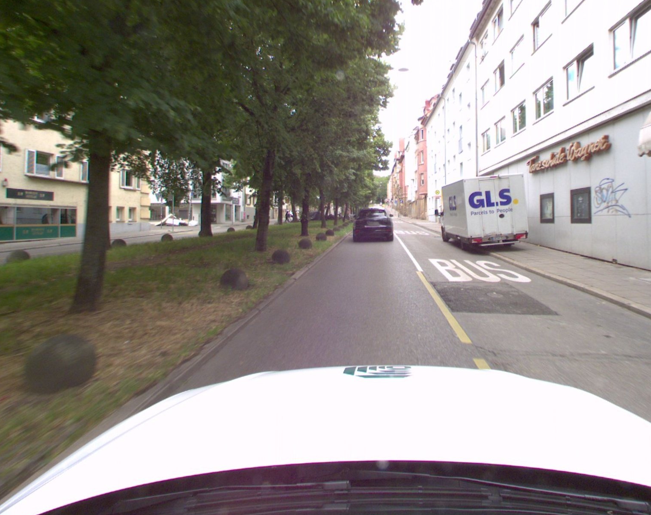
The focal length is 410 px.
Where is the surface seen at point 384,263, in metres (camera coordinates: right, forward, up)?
(1.81, 12.20, -0.14)

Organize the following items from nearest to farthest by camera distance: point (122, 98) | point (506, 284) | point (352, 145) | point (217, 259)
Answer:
point (122, 98) < point (506, 284) < point (217, 259) < point (352, 145)

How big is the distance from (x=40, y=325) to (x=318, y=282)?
504cm

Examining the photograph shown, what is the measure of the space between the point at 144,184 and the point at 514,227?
2957cm

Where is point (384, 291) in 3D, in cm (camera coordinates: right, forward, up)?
(117, 791, -62)

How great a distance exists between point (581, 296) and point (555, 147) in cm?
873

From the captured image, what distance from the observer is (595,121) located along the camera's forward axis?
10.7 m

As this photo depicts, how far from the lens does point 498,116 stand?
1994cm

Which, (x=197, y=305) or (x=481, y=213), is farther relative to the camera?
(x=481, y=213)

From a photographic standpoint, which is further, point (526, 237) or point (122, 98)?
point (526, 237)

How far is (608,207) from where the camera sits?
10618 millimetres

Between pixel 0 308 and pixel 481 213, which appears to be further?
pixel 481 213

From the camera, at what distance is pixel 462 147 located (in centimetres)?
3052

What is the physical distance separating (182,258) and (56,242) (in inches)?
692

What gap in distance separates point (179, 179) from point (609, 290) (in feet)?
47.1

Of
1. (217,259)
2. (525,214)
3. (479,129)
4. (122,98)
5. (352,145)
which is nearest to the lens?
(122,98)

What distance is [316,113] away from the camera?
11.2 meters

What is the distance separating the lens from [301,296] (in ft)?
25.3

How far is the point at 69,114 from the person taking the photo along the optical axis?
4300 millimetres

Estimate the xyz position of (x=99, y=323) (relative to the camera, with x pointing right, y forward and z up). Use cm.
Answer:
(-258, 529, -72)

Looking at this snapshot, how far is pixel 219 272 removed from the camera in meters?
9.40

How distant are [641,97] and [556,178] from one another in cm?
530

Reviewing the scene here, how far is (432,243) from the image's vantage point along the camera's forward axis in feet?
63.3
